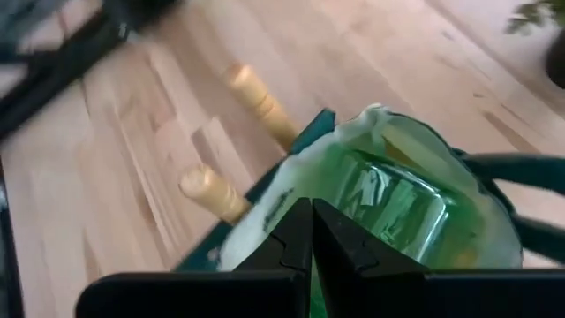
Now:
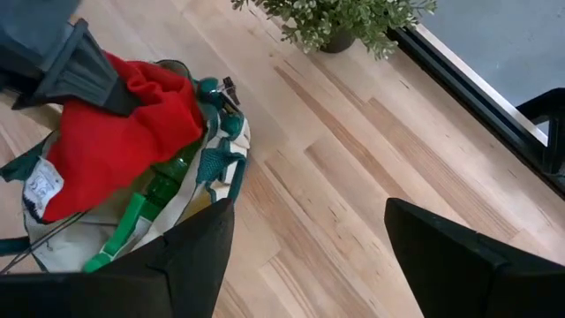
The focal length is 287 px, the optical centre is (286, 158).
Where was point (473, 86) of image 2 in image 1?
out of view
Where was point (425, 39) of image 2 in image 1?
out of view
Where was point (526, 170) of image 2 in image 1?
out of view
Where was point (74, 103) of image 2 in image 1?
moved
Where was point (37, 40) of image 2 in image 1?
moved
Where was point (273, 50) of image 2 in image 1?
[481, 89]
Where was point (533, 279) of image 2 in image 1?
on the gripper
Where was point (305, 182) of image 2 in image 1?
hidden
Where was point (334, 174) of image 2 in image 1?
out of view
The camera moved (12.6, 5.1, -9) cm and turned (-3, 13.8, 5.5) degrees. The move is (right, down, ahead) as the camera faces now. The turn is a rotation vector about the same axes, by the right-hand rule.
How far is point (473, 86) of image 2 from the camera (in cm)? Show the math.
Match in image 1: out of view, so can't triangulate
Depth: about 33.5 cm
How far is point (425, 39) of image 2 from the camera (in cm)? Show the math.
Match in image 1: out of view, so can't triangulate
Depth: about 35.6 cm
